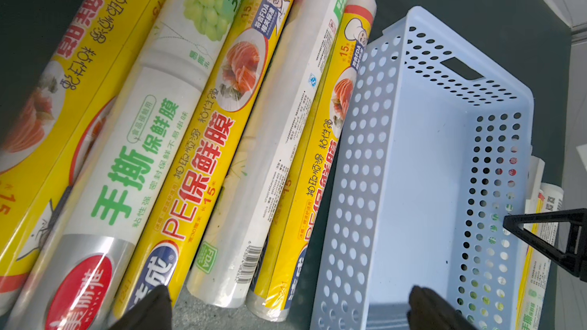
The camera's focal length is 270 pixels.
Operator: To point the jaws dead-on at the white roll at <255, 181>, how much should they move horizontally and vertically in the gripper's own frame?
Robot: It's 1.2 inches left and 1.0 inches down in the gripper's frame.
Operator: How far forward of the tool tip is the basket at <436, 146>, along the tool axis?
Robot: About 11.1 inches.
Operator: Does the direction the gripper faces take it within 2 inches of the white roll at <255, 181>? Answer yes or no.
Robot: yes
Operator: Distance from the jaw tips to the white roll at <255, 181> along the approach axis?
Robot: Estimated 4.6 inches.
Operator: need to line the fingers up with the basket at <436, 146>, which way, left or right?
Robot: Right, no doubt.
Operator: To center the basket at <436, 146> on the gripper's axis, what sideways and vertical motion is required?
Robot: The in-plane displacement from the gripper axis to the basket at <436, 146> amounts to 8.0 inches right and 3.0 inches down.
